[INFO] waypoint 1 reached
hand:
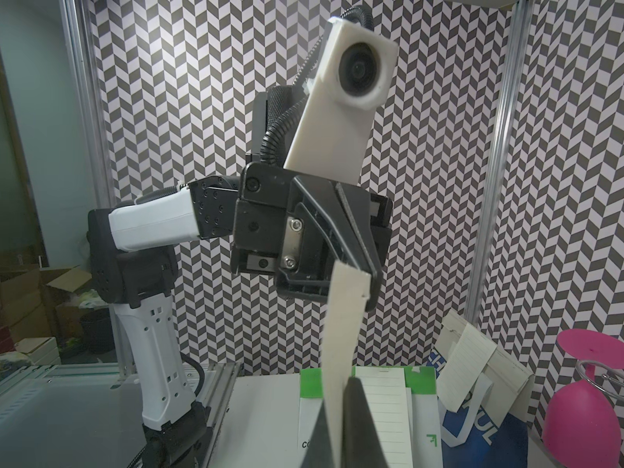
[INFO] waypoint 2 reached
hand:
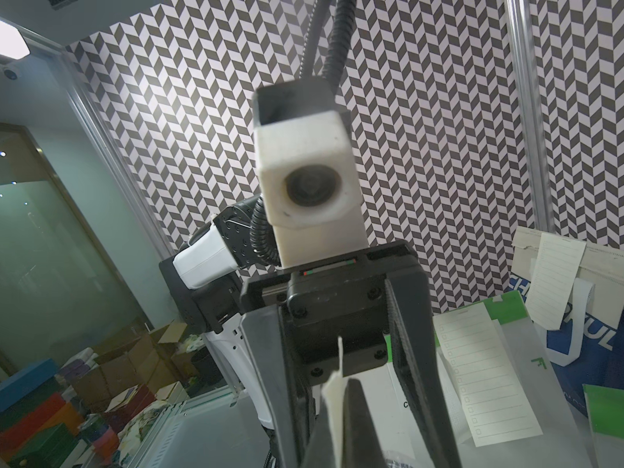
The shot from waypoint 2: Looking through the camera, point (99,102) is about 63.5 cm away.
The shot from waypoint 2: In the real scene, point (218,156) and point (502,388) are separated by 66.8 cm, point to point.
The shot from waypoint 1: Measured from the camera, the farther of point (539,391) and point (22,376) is point (22,376).
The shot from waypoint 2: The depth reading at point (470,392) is 27.9 cm.
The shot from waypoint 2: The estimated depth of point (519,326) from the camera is 32.1 cm.
